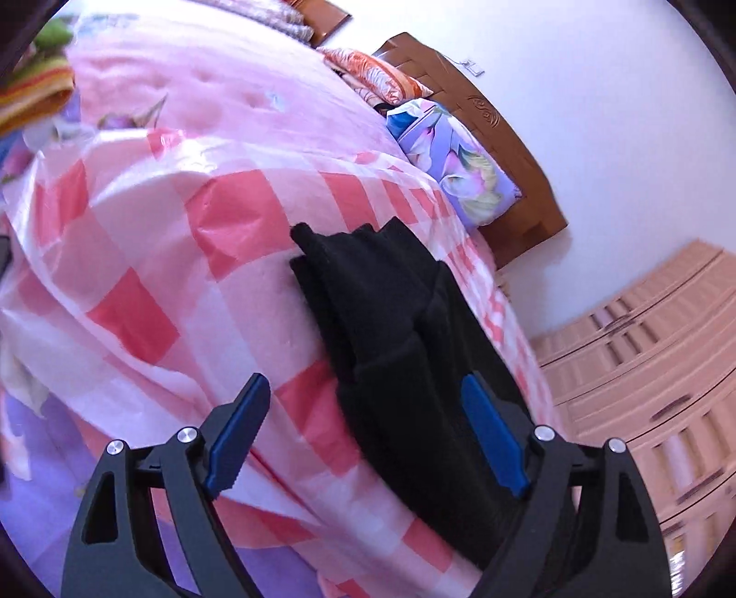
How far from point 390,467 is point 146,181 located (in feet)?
0.66

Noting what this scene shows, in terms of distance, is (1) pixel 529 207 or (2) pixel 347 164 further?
(1) pixel 529 207

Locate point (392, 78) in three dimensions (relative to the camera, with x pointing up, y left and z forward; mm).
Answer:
(1133, -127, 1099)

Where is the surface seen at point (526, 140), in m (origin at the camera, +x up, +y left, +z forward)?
(1.043, -1.026, 1.392)

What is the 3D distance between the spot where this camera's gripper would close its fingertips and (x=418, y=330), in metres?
0.04

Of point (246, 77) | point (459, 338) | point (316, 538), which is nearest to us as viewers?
point (316, 538)

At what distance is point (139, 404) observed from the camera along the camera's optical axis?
8.8 centimetres

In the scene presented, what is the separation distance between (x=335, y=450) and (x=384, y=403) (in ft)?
0.11

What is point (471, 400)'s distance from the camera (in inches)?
3.90

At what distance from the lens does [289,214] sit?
151 mm

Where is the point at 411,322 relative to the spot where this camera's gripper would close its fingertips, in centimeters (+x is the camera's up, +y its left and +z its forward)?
(2.5, -2.3, 1.5)

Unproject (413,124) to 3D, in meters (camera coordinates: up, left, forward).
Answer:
(0.771, -0.200, 1.039)

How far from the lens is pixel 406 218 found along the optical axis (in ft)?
1.01

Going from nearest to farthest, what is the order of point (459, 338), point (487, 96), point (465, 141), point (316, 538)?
point (316, 538) → point (459, 338) → point (465, 141) → point (487, 96)

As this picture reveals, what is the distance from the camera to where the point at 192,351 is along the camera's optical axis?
0.11 m

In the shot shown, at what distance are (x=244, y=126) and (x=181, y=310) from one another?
0.35m

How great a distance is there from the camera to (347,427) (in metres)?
0.13

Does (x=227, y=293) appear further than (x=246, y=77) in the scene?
No

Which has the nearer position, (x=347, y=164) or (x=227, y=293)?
(x=227, y=293)

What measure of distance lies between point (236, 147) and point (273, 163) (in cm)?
2.8

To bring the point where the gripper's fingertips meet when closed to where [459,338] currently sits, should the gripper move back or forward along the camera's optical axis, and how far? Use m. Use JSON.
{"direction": "forward", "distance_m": 0.079}

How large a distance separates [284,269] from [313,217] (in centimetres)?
5.0

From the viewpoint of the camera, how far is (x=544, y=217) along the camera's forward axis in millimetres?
1424

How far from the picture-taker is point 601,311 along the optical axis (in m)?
1.39

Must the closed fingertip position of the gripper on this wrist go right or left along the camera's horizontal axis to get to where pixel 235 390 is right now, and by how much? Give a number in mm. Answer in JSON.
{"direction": "left", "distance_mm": 56}

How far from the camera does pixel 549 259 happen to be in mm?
1582

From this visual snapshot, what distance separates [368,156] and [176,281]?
1.599 ft
